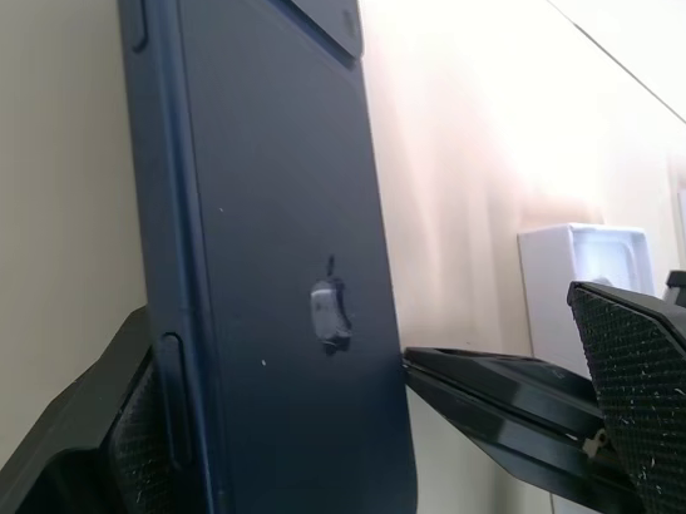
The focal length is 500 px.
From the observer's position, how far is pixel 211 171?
7.3 centimetres

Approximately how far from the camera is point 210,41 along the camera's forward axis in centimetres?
7.7

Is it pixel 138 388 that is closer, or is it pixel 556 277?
pixel 138 388

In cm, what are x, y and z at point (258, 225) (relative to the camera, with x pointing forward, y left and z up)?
(8.2, 1.4, 0.5)

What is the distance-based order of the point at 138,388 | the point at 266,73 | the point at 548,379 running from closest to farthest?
the point at 138,388
the point at 266,73
the point at 548,379

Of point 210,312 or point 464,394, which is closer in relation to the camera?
point 210,312

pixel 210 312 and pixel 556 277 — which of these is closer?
pixel 210 312

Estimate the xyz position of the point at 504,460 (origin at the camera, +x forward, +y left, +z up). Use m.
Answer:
(0.127, -0.042, -0.053)

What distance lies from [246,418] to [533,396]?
0.082 m

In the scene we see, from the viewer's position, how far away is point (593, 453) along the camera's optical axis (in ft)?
0.408

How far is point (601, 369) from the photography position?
8.7 cm

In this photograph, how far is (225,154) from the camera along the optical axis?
0.253ft

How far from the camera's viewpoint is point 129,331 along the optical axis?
7.8cm

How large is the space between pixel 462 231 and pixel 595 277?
0.097 meters

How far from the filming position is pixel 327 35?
12.2 centimetres

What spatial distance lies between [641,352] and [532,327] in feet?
0.465

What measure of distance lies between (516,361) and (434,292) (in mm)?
43

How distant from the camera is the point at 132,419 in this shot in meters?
0.063

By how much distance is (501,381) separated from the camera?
0.126 metres

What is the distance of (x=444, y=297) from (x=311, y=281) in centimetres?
8.6

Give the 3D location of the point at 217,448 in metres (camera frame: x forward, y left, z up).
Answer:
(0.068, 0.017, -0.026)

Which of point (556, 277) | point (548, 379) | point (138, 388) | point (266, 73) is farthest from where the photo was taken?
point (556, 277)

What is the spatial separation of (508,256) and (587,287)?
0.376 ft
